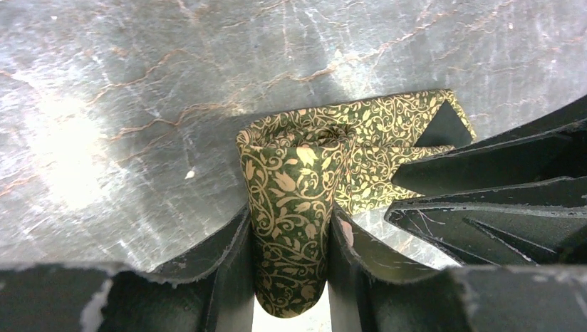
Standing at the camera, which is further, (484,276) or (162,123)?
(162,123)

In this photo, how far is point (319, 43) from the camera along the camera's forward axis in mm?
171

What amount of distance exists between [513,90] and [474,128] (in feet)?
0.189

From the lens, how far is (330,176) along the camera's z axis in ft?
0.348

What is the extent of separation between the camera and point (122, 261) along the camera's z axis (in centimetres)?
14.8

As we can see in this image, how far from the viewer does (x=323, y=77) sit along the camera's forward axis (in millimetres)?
177

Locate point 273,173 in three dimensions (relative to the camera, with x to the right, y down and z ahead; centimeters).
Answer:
(-0.6, 0.2, 9.9)

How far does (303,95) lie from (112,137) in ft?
0.318

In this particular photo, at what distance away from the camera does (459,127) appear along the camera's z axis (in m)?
0.228

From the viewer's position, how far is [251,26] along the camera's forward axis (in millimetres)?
153

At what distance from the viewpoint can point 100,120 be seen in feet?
0.433

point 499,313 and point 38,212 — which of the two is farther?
point 38,212

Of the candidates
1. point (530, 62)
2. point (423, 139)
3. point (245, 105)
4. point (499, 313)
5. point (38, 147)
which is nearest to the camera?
point (499, 313)

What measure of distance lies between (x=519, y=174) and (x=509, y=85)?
0.519 ft

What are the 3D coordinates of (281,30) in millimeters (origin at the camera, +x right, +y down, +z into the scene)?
(-6, -70, 160)

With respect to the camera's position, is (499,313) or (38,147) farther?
(38,147)

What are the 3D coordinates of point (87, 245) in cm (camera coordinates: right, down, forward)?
(-9.4, 3.6, 14.0)

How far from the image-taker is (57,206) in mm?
132

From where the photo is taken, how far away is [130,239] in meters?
0.148

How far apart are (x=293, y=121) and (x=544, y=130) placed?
111mm

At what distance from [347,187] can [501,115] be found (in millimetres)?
177

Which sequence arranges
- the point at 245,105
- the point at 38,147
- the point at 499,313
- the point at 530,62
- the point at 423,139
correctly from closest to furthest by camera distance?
1. the point at 499,313
2. the point at 38,147
3. the point at 245,105
4. the point at 423,139
5. the point at 530,62

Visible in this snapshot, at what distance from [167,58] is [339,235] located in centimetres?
10.9
